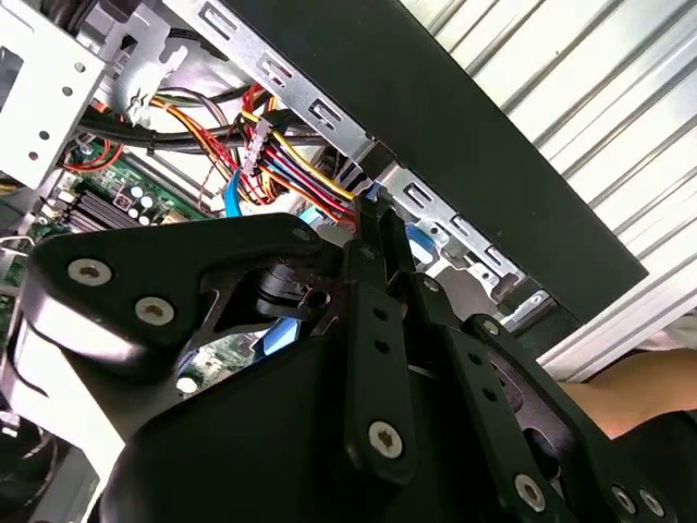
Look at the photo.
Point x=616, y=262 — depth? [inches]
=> About 7.2 in
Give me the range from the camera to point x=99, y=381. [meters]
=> About 0.067 m
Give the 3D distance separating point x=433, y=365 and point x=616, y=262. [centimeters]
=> About 13.0 cm
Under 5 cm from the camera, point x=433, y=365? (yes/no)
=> No
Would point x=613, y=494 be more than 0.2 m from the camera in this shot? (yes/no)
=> No
